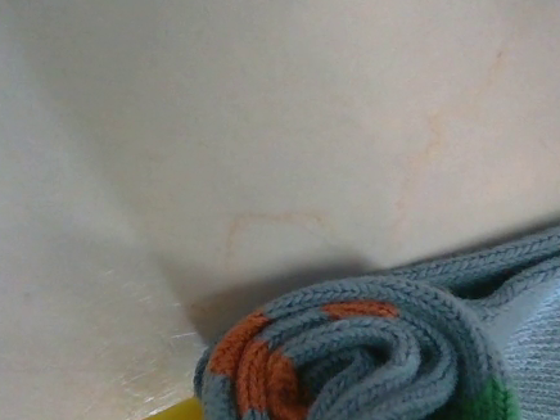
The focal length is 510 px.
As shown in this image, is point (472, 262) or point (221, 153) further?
point (472, 262)

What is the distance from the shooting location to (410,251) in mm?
70

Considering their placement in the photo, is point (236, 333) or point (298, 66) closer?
point (298, 66)

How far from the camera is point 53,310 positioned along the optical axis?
0.203ft

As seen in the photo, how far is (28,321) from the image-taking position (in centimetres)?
6.2

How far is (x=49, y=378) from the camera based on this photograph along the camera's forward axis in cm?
6.9

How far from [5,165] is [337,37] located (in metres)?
0.03

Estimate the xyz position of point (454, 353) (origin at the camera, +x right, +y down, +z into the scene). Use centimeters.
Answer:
(2.5, 2.1, 7.0)

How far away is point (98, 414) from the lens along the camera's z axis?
0.08 m

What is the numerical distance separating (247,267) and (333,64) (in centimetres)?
2.7

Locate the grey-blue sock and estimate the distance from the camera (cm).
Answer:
(402, 374), 6.7 cm

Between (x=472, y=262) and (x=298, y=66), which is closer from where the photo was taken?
(x=298, y=66)

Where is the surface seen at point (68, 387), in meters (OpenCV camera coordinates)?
(-0.030, 0.025, 0.071)

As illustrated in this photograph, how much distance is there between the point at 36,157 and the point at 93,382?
0.04m

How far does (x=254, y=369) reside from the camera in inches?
2.68

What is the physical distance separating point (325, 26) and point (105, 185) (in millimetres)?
27

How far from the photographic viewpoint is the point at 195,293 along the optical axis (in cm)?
6.5

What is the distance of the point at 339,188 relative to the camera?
0.193ft
